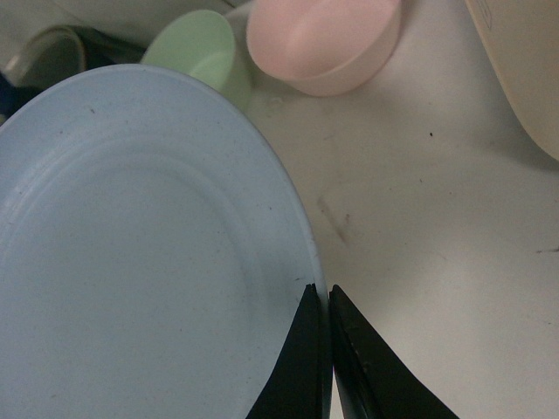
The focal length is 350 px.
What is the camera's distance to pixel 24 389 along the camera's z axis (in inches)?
5.96

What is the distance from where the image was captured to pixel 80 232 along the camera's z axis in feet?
0.525

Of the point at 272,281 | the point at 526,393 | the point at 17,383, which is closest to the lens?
the point at 272,281

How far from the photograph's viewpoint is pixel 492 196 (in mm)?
205

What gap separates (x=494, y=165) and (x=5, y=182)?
268mm

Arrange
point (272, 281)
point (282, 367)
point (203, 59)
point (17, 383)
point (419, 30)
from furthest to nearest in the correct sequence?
point (203, 59) → point (419, 30) → point (17, 383) → point (272, 281) → point (282, 367)

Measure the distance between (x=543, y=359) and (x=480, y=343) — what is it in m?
0.028

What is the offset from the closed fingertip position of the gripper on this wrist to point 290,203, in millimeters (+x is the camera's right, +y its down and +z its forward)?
(-5, -26, 7)

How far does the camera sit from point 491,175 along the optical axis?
0.207m

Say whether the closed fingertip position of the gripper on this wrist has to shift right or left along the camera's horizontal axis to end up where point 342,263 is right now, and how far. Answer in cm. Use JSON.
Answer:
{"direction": "right", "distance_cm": 3.6}

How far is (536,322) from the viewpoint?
7.22 inches

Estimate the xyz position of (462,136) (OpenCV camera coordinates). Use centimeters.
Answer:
(11.6, -4.9, 22.0)

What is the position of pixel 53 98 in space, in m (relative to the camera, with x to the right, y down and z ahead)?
(-0.103, -0.053, 0.157)

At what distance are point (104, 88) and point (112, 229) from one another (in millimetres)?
62

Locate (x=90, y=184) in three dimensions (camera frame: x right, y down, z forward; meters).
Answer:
(-0.090, -0.014, 0.164)

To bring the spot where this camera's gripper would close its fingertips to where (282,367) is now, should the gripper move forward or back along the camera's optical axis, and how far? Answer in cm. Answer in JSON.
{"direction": "back", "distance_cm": 3.2}

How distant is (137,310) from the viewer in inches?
5.51

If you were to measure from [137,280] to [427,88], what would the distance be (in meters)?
0.220

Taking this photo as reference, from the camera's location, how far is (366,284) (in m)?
0.232

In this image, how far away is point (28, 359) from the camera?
154 millimetres

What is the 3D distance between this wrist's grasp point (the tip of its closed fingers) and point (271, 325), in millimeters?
27

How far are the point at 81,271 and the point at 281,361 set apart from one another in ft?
0.405

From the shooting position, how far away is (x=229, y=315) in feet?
0.418

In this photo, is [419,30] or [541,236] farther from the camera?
[419,30]

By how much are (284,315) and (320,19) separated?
0.868 ft

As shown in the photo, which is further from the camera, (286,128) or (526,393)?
(286,128)
